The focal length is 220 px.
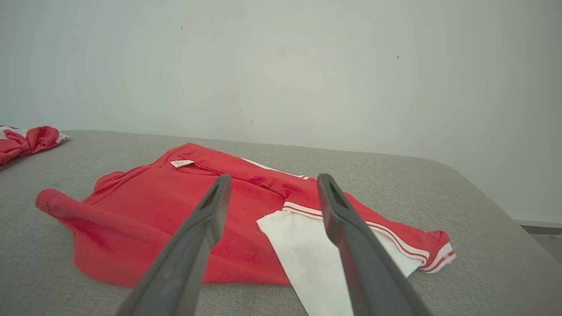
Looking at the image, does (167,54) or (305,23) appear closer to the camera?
(305,23)

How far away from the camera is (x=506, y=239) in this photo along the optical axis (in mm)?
281

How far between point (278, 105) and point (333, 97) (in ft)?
0.535

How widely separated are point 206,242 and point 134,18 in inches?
30.36

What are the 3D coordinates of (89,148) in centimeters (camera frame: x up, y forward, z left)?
(5.3, 43.7, 39.9)

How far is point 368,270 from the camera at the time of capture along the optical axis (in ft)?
0.211

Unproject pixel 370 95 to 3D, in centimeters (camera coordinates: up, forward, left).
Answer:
(22.2, 60.2, -24.9)

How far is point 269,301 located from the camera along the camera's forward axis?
20.2cm

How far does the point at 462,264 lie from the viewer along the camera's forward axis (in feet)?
0.789

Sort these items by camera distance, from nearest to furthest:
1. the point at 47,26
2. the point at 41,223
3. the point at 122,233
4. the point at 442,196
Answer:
the point at 122,233, the point at 41,223, the point at 442,196, the point at 47,26

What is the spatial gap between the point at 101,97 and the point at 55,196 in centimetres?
63.9

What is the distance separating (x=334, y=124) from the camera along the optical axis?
0.651m

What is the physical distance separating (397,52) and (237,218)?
585mm

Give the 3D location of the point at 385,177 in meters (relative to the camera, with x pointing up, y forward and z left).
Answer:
(-0.006, 0.393, -0.191)

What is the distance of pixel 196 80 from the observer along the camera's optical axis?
0.636 metres

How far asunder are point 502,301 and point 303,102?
569 millimetres

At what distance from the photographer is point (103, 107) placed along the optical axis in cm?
71.0

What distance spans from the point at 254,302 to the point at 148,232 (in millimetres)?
126

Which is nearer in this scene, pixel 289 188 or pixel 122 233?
pixel 122 233

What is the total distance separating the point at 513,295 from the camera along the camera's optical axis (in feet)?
0.695

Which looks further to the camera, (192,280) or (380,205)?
(380,205)

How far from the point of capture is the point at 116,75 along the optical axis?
654 mm

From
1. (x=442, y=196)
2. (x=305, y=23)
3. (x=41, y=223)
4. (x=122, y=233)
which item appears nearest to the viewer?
(x=122, y=233)
